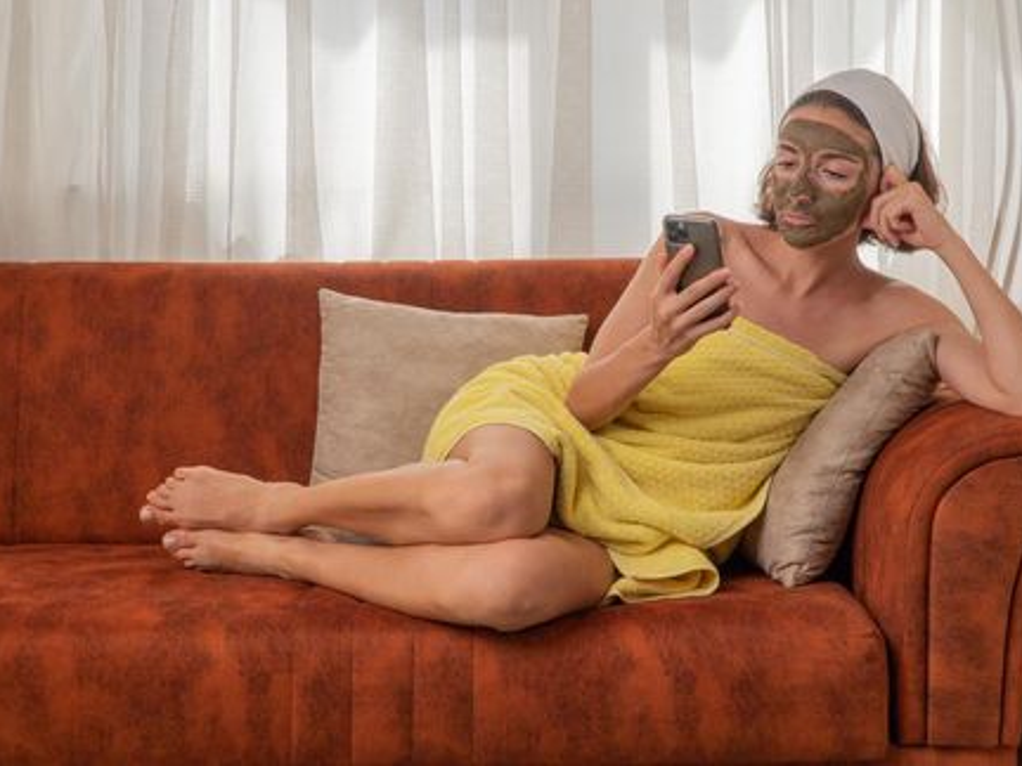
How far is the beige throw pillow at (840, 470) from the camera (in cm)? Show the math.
Edge pixels: (920, 331), (769, 578)
Real size ≈ 42.0 cm
Apparent size = √((920 − 769)² + (578 − 331)²) = 289 px
Focal length ≈ 1770 px
Depth = focal length × real size / apparent size = 1770 × 42.0 / 289 = 257.2 cm
